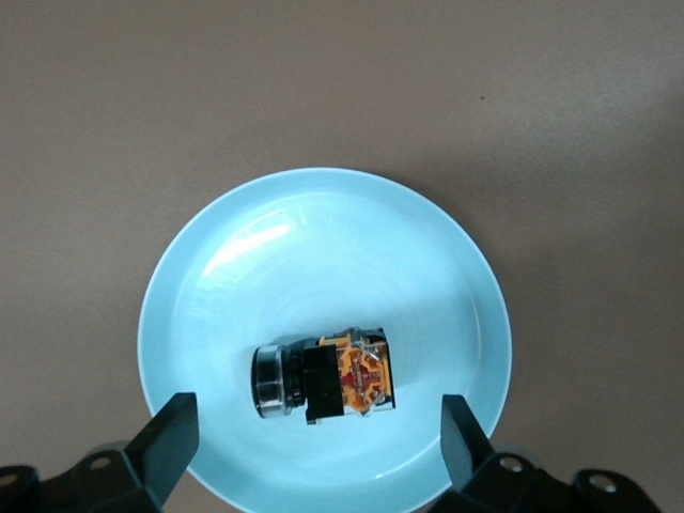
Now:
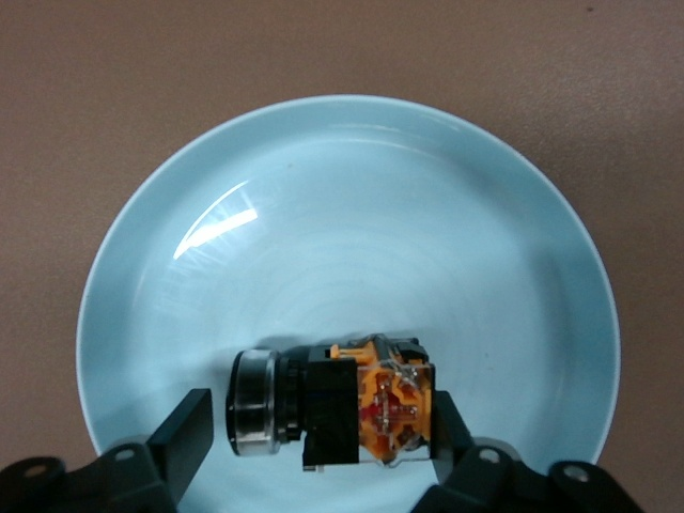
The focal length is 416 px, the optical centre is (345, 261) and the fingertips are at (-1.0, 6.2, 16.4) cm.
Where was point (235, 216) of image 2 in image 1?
[243, 248]
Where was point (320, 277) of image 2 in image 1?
[305, 288]
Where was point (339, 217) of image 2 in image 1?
[316, 246]
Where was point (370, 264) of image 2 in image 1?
[340, 278]
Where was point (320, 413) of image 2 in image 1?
[314, 383]
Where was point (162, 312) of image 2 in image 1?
[194, 317]
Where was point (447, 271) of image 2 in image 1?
[394, 282]
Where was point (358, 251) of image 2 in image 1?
[331, 270]
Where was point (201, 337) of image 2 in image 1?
[222, 333]
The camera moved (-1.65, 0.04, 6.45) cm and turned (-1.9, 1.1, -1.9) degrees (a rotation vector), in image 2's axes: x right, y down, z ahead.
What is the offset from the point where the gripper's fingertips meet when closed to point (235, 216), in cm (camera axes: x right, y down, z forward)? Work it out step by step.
In image 1: (243, 248)
Lens distortion: small
With the camera's turn undone = (243, 248) rotated by (1.9, -1.1, 1.9) degrees = (235, 231)
Shift in y = 231 - 216 = 15 px
Pixels from centre = 231 - 261 = -30 px
Depth = (focal length * move down - pixels from centre * move ahead) / shift = (416 * 0.04 - (-30) * 6.45) / 15 = (16.64 - (-193.5)) / 15 = 210.14 / 15 = 14.0 cm
Right of the camera = (x - centre x) * depth / focal length = (235 - 345) * 14.0 / 416 = -3.7 cm
Down from the camera = (y - centre y) * depth / focal length = (216 - 261) * 14.0 / 416 = -1.5 cm
From the fingertips = (right, down, depth) - fingertips = (-3.7, -1.5, 14.0) - (-1.0, 6.2, 16.4) = (-2.7, -7.7, -2.4) cm
Between the fingers? no
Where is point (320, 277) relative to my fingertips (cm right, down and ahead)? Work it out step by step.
In image 1: (305, 288)
Lens distortion: small
With the camera's turn undone = (305, 288) rotated by (1.9, -1.1, 1.9) degrees = (296, 273)
Shift in x = 296 - 320 = -24 px
Pixels from centre = 296 - 345 = -49 px
Depth = (focal length * move right - pixels from centre * move ahead) / shift = (416 * (-1.65) - (-49) * 6.45) / (-24) = (-686.4 - (-316.05)) / (-24) = -370.35 / (-24) = 15.4 cm
Right of the camera = (x - centre x) * depth / focal length = (320 - 345) * 15.4 / 416 = -0.9 cm
Down from the camera = (y - centre y) * depth / focal length = (277 - 261) * 15.4 / 416 = 0.6 cm
From the fingertips = (right, down, depth) - fingertips = (-0.9, 0.6, 15.4) - (-1.0, 6.2, 16.4) = (0.1, -5.6, -1.0) cm
Between the fingers? no
